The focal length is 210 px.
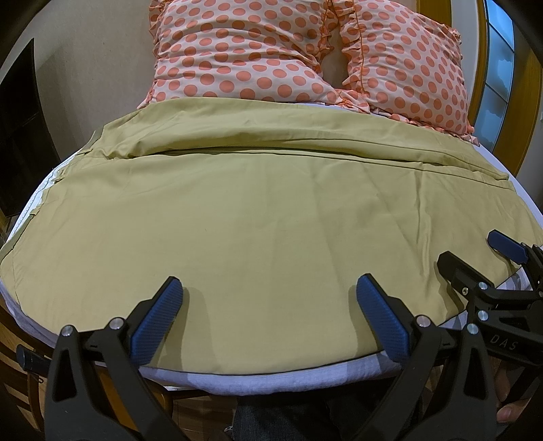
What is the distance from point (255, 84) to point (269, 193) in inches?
11.59

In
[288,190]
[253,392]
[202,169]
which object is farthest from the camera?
[202,169]

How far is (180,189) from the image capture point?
0.173m

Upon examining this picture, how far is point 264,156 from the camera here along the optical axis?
206 mm

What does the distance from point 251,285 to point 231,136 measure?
0.536ft

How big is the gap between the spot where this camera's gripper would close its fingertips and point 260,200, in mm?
61

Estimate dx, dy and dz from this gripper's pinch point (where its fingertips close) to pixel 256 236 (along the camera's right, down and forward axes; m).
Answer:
(-0.010, -0.026, 0.007)

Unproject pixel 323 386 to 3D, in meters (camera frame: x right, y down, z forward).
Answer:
(0.025, 0.078, 0.075)

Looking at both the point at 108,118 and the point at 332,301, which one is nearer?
the point at 332,301

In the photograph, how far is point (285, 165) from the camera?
0.195 metres

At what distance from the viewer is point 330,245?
13.1 centimetres

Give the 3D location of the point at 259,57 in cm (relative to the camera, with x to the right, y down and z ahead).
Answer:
(-2.6, -35.0, 34.2)

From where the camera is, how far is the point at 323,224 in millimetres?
144

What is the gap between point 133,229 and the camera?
0.141 m

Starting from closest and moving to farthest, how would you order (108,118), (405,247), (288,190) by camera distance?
1. (405,247)
2. (288,190)
3. (108,118)

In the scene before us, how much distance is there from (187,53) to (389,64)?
1.460 feet

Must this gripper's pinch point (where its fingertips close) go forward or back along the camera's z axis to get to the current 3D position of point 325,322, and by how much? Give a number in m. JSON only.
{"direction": "back", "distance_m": 0.033}

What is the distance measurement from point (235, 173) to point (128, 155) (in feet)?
0.493

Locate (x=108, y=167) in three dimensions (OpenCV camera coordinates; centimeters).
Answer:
(-20.2, -6.8, 19.5)

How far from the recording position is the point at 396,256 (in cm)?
12.4

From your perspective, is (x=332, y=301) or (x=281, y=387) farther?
(x=332, y=301)

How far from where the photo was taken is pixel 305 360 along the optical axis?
0.275 feet

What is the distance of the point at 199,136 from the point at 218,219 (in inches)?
4.64

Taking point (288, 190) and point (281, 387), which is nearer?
point (281, 387)

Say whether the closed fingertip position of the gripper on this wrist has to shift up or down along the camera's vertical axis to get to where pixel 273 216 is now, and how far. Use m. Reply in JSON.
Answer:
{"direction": "up", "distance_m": 0.039}

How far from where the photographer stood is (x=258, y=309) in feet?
0.340

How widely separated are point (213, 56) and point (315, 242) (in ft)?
1.384
